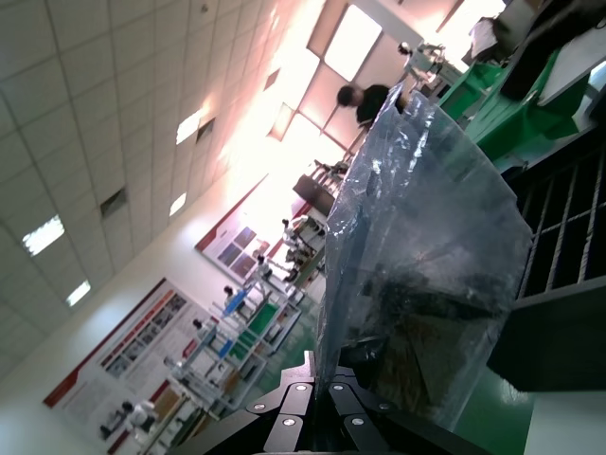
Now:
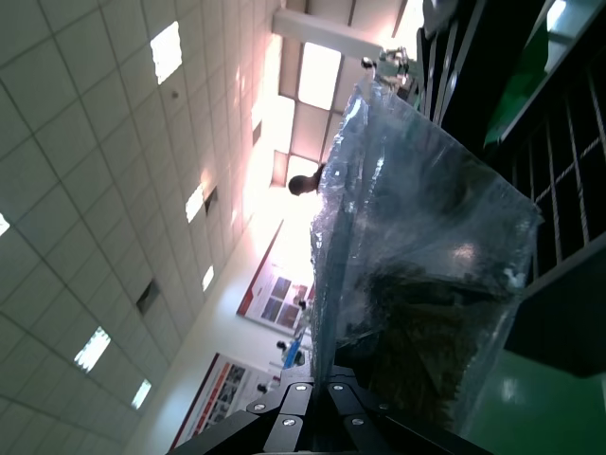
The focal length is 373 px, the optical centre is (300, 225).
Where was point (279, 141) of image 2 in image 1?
[291, 95]
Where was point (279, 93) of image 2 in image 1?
[308, 46]
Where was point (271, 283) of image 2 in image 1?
[236, 230]
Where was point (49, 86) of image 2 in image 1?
out of view
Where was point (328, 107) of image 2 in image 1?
[349, 79]
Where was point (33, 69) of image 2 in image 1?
out of view
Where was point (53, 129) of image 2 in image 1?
out of view
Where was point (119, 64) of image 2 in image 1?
out of view
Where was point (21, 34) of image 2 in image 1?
out of view
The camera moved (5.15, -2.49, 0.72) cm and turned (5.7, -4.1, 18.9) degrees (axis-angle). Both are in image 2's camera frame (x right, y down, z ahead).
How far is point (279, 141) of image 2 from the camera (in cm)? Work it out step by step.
Same point in image 1: (291, 95)
Lens distortion: small
With the camera's turn undone = (291, 95) rotated by (-5.7, 4.1, -18.9) degrees = (283, 140)
Disparity in x = 283 - 279 = 4 px, too small to triangulate
Depth by eye: about 721.1 cm
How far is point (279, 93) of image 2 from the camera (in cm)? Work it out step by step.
Same point in image 1: (308, 46)
Lens distortion: small
With the camera's turn undone = (308, 46) rotated by (-5.7, 4.1, -18.9) degrees = (283, 92)
Disparity in x = 283 - 279 = 4 px, too small to triangulate
Depth by eye: about 656.5 cm
